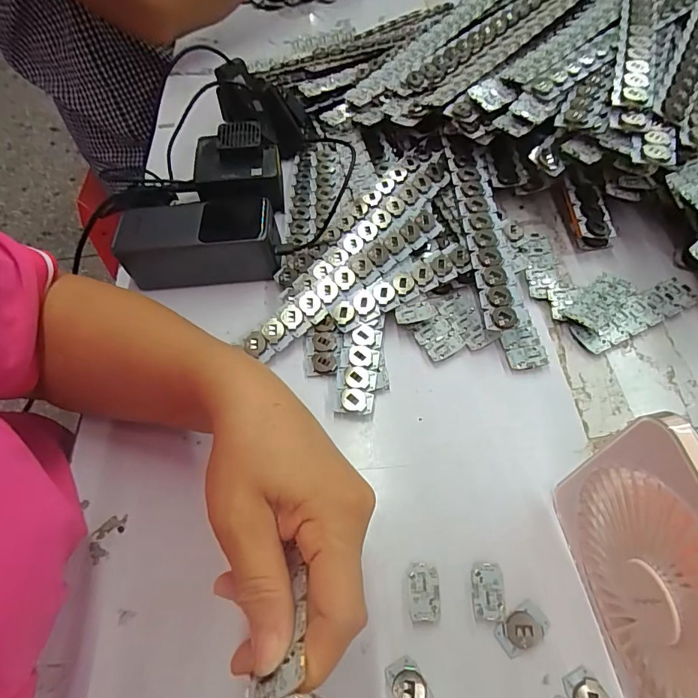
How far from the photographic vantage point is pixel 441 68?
0.439 metres

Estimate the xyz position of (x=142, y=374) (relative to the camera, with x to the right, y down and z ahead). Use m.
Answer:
(-0.122, 0.016, 0.264)

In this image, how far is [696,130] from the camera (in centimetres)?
33.7

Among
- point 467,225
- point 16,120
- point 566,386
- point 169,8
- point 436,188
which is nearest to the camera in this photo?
point 566,386

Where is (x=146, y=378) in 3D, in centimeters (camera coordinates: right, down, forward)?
(-12.0, 1.8, 26.5)

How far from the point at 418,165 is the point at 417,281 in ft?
0.434

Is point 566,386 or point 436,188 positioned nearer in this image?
point 566,386

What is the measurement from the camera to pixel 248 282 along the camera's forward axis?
15.84 inches

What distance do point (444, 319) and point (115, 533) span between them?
0.283 meters

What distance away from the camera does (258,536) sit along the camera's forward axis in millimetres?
183

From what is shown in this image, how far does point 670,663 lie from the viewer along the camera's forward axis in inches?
7.47

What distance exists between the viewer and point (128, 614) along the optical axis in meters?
0.266

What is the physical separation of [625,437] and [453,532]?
12.5 centimetres

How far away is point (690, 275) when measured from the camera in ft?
1.180

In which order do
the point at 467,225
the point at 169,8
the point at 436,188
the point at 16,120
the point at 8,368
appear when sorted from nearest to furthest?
the point at 8,368 → the point at 467,225 → the point at 436,188 → the point at 169,8 → the point at 16,120

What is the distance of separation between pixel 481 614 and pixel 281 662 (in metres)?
0.131

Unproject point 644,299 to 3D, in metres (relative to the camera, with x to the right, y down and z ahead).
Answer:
(0.238, -0.039, 0.350)

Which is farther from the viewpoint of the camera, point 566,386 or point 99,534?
point 566,386

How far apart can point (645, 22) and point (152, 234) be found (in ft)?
1.511

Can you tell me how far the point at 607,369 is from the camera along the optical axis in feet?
1.073

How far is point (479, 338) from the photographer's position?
0.344 m

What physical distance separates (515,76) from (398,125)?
11.0cm
